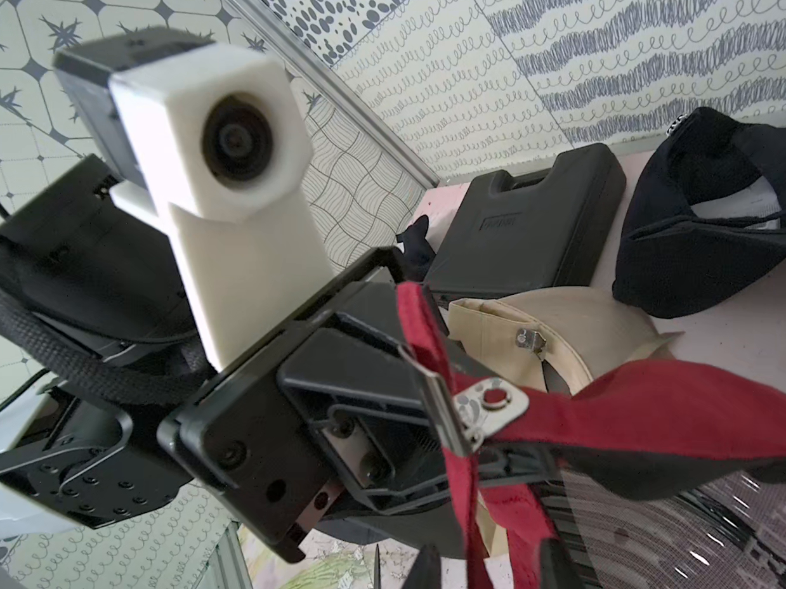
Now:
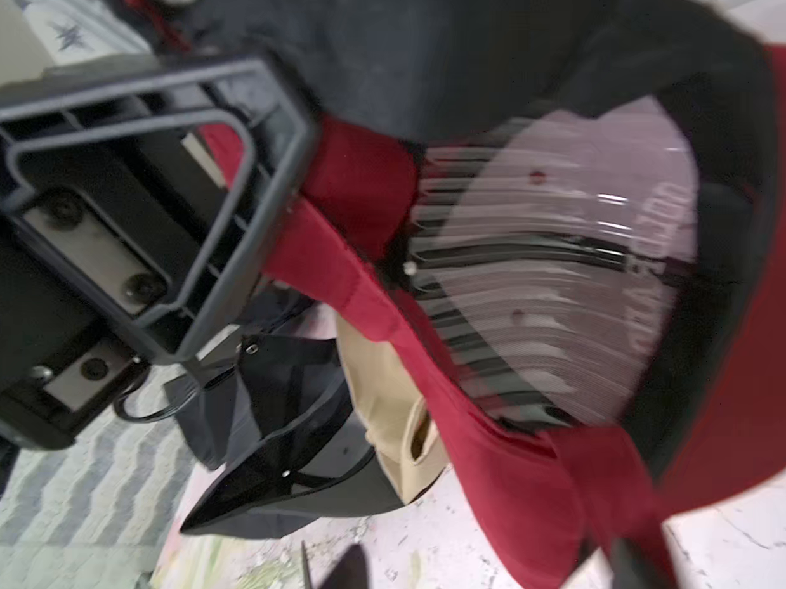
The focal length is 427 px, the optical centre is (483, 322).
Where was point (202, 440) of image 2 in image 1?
hidden
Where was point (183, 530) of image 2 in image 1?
hidden
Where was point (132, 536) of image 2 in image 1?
hidden
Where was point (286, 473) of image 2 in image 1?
hidden
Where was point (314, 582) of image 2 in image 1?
out of view
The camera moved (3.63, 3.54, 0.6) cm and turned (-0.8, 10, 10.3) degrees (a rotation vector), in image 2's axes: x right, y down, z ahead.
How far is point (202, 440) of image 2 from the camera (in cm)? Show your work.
Same point in image 1: hidden, so can't triangulate
Estimated depth ≈ 57.4 cm
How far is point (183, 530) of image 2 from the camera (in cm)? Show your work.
Same point in image 1: hidden, so can't triangulate
Estimated depth ≈ 32.3 cm
